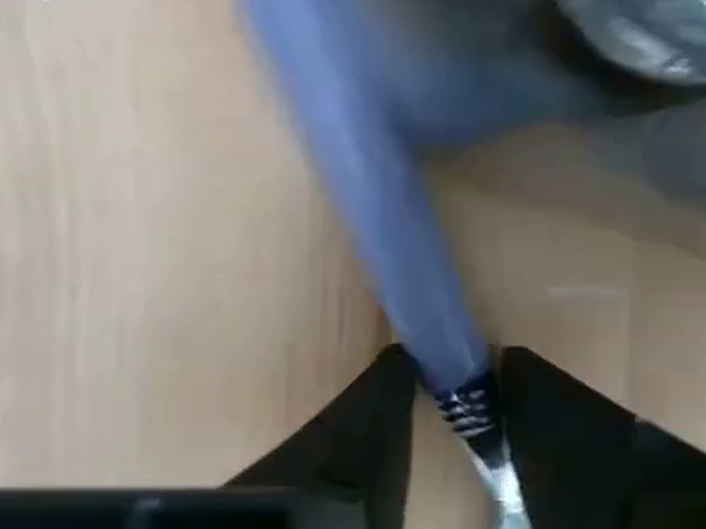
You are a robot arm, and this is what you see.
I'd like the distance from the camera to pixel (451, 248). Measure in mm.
Maybe 105 millimetres.
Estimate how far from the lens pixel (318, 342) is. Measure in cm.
That's 11.0 centimetres.
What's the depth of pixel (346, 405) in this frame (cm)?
8.0 centimetres from the camera.
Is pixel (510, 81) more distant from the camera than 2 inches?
Yes
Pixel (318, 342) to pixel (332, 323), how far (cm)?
~0.5 centimetres
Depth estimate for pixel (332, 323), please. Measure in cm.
Approximately 10.9 centimetres.
